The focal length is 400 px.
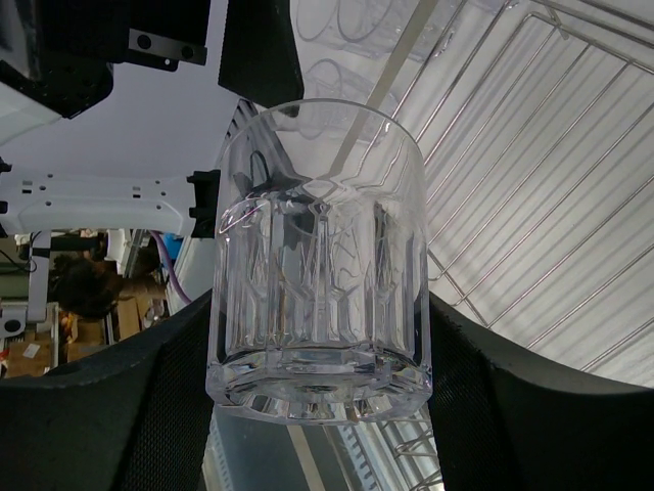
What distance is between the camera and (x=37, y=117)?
0.290 m

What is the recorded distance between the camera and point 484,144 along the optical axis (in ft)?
1.138

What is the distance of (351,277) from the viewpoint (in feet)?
0.333

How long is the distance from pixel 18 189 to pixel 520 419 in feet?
1.618

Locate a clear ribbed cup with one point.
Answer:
[319, 257]

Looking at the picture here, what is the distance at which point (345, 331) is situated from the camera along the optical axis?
95mm

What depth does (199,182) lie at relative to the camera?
49.2cm

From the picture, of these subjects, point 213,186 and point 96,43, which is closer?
point 96,43

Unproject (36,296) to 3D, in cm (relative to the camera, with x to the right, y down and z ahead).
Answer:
(-52.6, 9.2, 71.3)

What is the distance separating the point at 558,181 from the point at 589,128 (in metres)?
0.041

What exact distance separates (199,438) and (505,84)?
13.67 inches

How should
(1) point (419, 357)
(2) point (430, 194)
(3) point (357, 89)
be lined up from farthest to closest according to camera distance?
(3) point (357, 89)
(2) point (430, 194)
(1) point (419, 357)

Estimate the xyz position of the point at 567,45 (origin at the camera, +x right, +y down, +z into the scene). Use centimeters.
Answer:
(17.9, -14.9, 29.7)

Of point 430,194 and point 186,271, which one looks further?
point 186,271

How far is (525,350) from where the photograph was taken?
0.292ft

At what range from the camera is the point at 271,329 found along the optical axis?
3.82 inches

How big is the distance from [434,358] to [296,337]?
0.041 m

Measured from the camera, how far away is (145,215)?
455 mm
